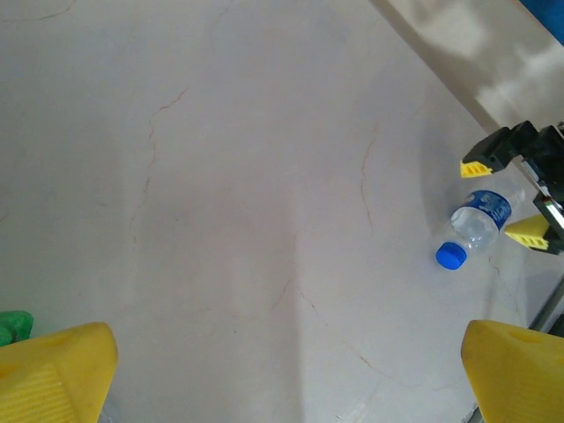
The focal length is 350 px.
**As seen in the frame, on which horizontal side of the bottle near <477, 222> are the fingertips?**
left

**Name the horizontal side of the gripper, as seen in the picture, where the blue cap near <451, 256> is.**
right

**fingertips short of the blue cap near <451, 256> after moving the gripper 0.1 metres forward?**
yes

